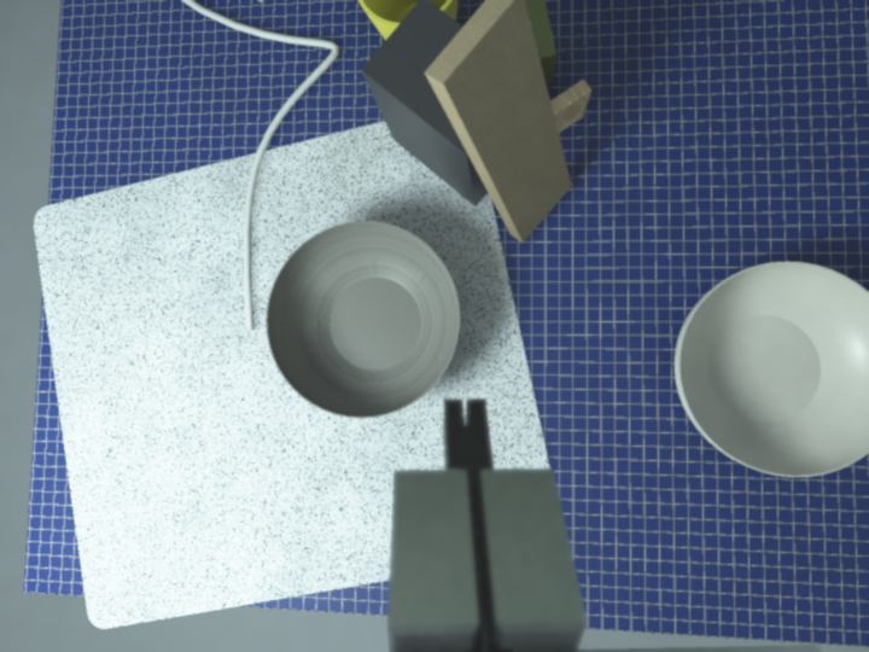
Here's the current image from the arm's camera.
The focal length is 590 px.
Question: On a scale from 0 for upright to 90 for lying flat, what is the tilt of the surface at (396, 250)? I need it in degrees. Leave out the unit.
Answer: 45

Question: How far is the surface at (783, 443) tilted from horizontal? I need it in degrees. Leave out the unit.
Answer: 35

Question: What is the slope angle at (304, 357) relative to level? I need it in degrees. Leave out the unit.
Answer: 45

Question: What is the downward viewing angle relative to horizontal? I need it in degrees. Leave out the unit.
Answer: 82

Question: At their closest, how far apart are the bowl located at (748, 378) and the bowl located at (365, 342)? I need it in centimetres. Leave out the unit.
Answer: 17.2

